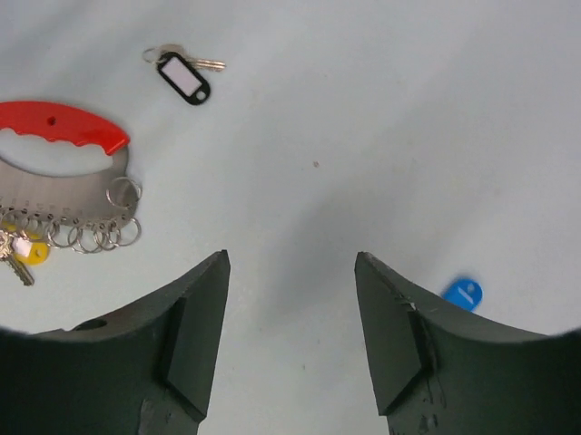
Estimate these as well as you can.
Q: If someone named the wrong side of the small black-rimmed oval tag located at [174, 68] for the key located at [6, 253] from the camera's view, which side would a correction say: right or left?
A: left
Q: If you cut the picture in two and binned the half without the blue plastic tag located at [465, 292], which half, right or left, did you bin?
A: left
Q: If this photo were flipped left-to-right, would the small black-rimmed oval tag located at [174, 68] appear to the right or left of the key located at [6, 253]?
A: left
